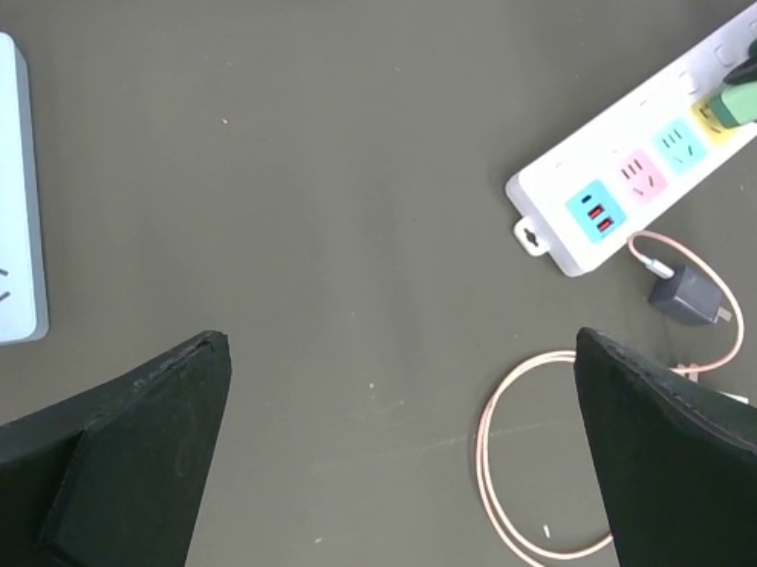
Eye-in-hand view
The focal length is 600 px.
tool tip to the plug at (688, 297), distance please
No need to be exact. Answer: 31 centimetres
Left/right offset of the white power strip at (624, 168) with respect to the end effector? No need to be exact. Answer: right 15 centimetres
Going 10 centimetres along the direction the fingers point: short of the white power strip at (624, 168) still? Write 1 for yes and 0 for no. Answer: 1
